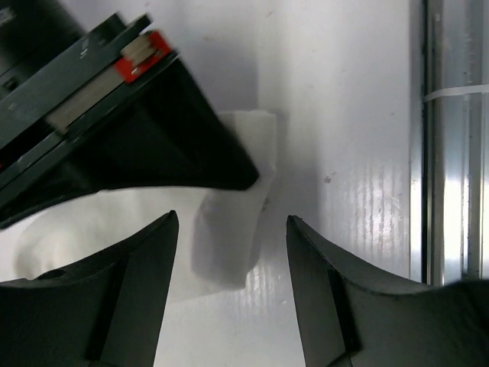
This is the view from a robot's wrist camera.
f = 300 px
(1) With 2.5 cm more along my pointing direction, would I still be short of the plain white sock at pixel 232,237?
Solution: No.
